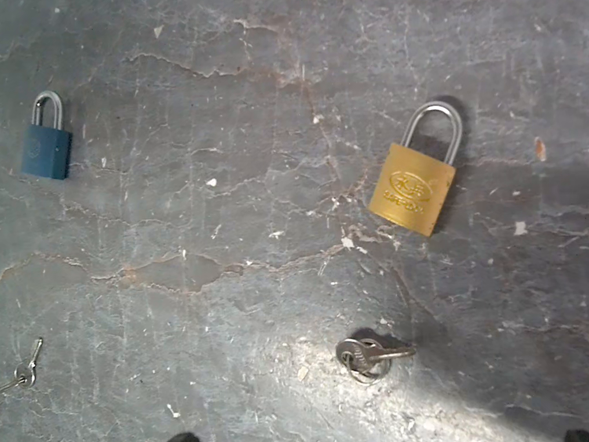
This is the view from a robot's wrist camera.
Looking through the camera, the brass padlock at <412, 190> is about 5.1 inches away.
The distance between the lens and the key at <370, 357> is 5.7 inches.
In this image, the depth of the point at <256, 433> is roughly 6.9 inches.
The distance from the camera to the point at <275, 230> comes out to 6.7 inches.
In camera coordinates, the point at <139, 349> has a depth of 8.4 inches.
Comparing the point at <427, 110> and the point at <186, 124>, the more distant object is the point at <186, 124>.
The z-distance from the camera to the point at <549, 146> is 4.5 inches.
